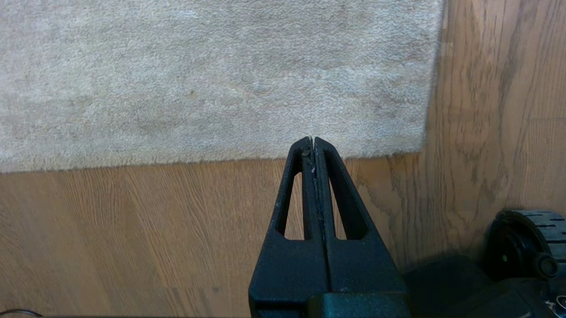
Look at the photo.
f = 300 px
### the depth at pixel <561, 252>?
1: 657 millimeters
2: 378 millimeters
2: 378 millimeters

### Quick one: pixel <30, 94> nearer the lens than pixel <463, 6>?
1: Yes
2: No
2: No

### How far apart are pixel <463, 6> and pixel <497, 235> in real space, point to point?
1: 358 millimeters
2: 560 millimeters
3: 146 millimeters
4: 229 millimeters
1: 358 millimeters

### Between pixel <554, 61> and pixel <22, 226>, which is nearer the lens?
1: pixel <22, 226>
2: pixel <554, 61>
2: pixel <554, 61>

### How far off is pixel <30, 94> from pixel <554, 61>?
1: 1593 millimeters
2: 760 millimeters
2: 760 millimeters

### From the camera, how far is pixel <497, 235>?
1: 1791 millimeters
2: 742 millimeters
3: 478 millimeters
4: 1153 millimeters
3: 478 millimeters

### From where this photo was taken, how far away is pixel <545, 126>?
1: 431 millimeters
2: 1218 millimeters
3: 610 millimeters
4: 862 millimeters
1: 431 millimeters

